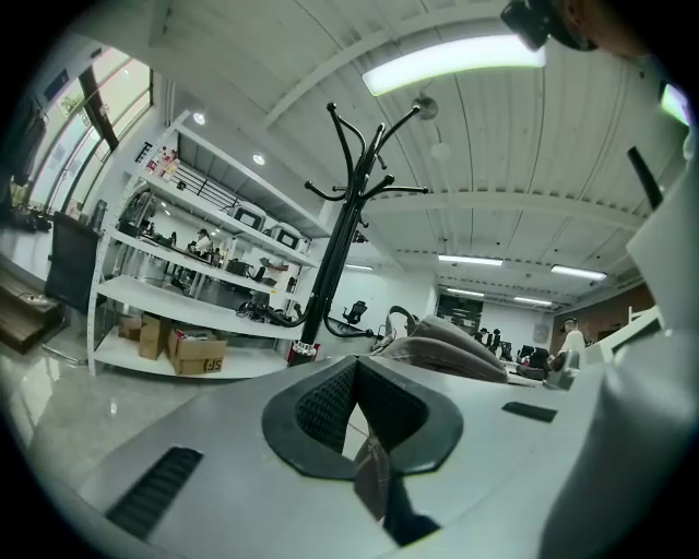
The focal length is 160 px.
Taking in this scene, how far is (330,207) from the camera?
2429mm

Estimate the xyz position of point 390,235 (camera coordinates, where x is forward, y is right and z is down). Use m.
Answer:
(3.533, 0.857, -0.963)

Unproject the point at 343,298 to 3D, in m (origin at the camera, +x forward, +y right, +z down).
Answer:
(5.552, -0.283, 0.686)

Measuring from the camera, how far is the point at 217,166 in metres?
0.999

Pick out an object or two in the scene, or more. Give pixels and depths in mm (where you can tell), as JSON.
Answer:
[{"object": "coat rack", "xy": [332, 251], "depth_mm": 364}, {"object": "cap", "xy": [374, 472]}]

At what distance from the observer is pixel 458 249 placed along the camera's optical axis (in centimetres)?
308.2

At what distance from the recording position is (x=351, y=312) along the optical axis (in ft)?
16.147

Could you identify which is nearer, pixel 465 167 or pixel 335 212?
pixel 465 167

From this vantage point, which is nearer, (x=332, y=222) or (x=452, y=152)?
(x=452, y=152)

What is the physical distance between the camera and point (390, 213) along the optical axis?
2769mm

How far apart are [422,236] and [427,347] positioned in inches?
135.09

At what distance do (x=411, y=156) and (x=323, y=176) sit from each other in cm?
128.6

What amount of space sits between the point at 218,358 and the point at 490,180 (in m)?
3.219

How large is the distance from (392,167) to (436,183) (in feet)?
1.957

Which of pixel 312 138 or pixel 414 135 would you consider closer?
pixel 414 135

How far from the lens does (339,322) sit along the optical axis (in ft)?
17.386

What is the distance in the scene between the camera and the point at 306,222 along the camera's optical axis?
1.761 metres

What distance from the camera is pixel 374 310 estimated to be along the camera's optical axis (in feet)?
16.190
